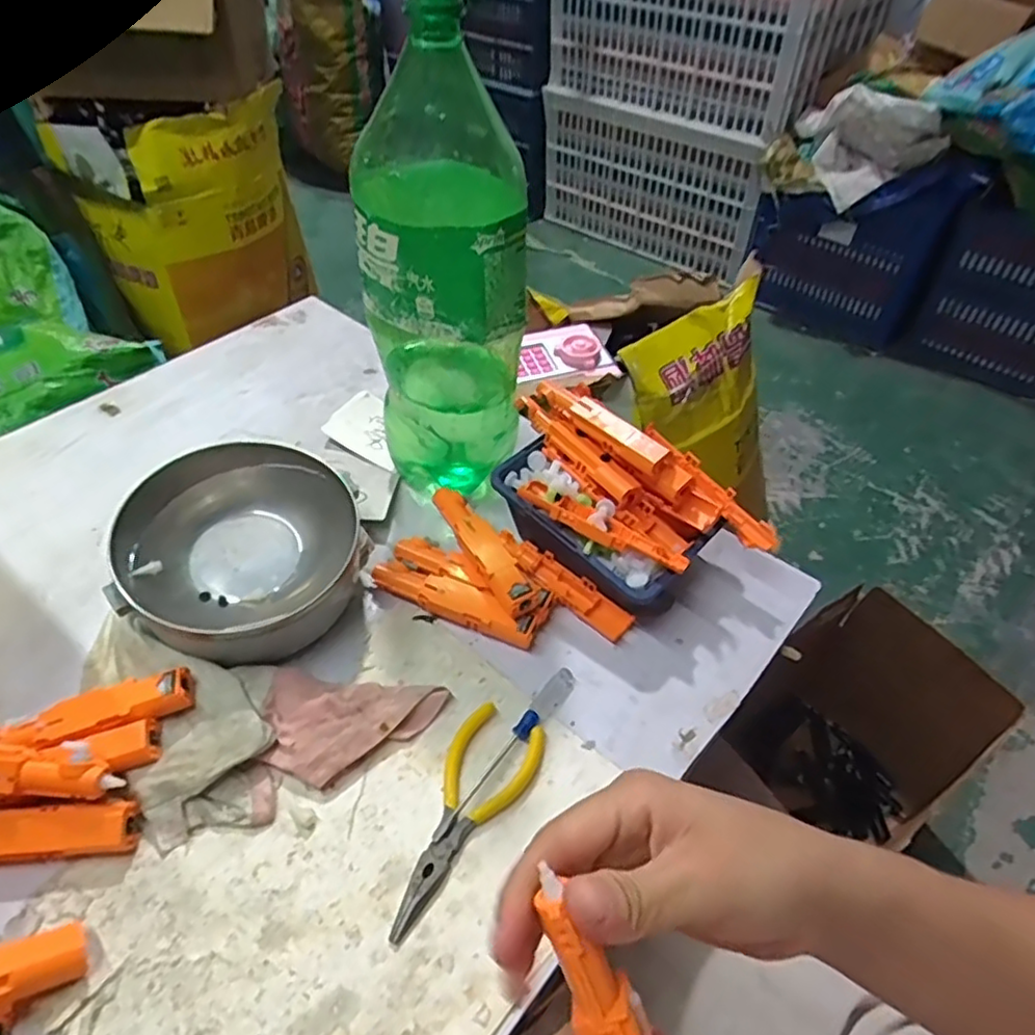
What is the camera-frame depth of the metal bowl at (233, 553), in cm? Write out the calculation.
Edge pixels: (107, 546), (365, 546)
Real size parallel to the image plane ≈ 16.9 cm
Apparent size = 365 - 107 = 258 px
Focal length ≈ 670 px
Distance from the camera = focal length · real size / apparent size = 670 · 16.9 / 258 = 43.9 cm
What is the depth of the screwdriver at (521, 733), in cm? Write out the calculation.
Edge pixels: (573, 676), (432, 837)
Real size parallel to the image plane ≈ 12.7 cm
Apparent size = √((573 - 432)² + (837 - 676)²) = 214 px
Distance from the camera = focal length · real size / apparent size = 670 · 12.7 / 214 = 39.8 cm
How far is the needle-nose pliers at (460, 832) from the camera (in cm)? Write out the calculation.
Edge pixels: (543, 727), (389, 935)
Real size parallel to the image plane ≈ 14.2 cm
Apparent size = √((543 - 389)² + (935 - 727)²) = 259 px
Distance from the camera = focal length · real size / apparent size = 670 · 14.2 / 259 = 36.7 cm
